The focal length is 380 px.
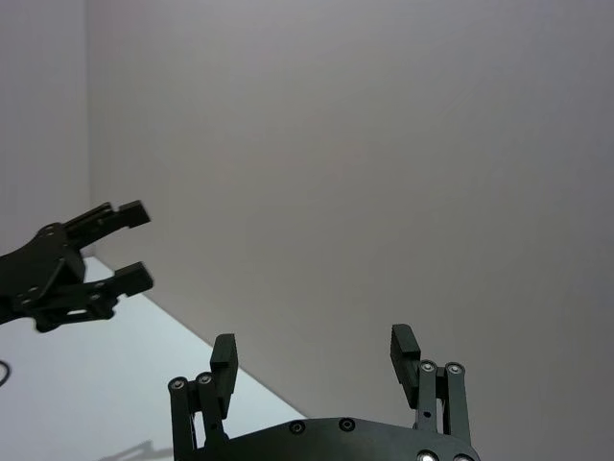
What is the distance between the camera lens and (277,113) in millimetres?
474

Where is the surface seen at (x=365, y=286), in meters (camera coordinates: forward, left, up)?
(0.429, -0.069, -0.063)

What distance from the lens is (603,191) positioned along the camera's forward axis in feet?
0.911

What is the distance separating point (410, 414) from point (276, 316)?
0.697 feet

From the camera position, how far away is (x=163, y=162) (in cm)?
68.5

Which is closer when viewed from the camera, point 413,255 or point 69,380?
point 413,255

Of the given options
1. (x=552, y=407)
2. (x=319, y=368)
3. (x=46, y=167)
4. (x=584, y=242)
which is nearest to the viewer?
(x=584, y=242)

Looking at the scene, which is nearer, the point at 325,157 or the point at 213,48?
the point at 325,157

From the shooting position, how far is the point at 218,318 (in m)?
0.632

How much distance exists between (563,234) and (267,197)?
0.336 metres

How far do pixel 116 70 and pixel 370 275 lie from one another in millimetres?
681

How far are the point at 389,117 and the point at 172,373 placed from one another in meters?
0.483

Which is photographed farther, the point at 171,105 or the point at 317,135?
the point at 171,105

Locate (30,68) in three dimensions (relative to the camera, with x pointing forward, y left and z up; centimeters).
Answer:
(76.1, 55.6, 33.0)

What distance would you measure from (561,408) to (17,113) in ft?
3.283

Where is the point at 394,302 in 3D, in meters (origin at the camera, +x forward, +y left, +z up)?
(0.407, -0.098, -0.077)

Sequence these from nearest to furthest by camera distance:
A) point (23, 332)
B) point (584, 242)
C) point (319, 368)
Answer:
point (584, 242) < point (319, 368) < point (23, 332)

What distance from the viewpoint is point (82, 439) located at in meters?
0.461

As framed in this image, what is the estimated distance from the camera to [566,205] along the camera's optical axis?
0.294 meters

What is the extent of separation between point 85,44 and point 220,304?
663mm

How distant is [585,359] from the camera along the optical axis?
302mm

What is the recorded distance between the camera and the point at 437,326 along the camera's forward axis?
14.89 inches

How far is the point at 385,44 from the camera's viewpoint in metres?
0.367
